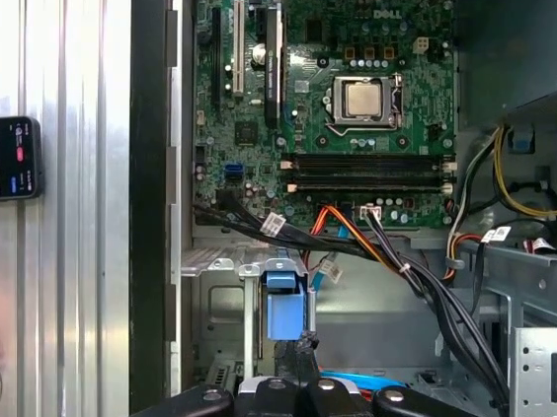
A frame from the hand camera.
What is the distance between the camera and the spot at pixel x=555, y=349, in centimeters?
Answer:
23
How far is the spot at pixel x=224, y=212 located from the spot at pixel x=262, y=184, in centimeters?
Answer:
4
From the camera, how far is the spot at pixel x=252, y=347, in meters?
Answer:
0.23
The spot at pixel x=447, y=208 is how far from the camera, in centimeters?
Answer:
36
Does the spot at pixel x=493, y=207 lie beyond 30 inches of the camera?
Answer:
No
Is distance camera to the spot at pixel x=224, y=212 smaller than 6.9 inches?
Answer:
No
